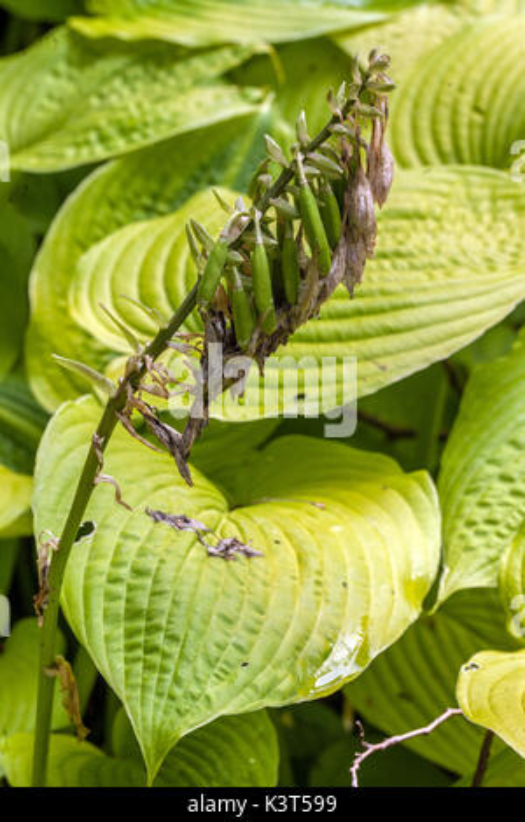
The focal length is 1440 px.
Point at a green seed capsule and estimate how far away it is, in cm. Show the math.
Pixel: (263, 282)
Edge pixels: (256, 215), (268, 333)
Apparent size = √((268 - 256)² + (333 - 215)²) = 119 px
Real size ≈ 4.3 cm
Depth = focal length × real size / apparent size = 1440 × 4.3 / 119 = 52.0 cm
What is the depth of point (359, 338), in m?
0.733
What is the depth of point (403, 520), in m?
0.693
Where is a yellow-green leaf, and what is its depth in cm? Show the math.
Pixel: (240, 606)
Edge pixels: (65, 581), (436, 564)
Apparent size = √((436 - 65)² + (581 - 564)²) = 371 px
Real size ≈ 16.6 cm
Depth = focal length × real size / apparent size = 1440 × 16.6 / 371 = 64.4 cm
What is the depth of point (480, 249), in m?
0.761
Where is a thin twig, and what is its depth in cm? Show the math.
Pixel: (394, 740)
Edge pixels: (352, 763), (459, 709)
Apparent size = √((459 - 352)² + (763 - 709)²) = 120 px
Real size ≈ 5.0 cm
Depth = focal length × real size / apparent size = 1440 × 5.0 / 120 = 60.0 cm
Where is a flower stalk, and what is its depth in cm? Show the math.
Pixel: (244, 305)
Edge pixels: (34, 782), (385, 58)
Apparent size = √((385 - 34)² + (782 - 58)²) = 805 px
Real size ≈ 30.2 cm
Depth = focal length × real size / apparent size = 1440 × 30.2 / 805 = 54.0 cm
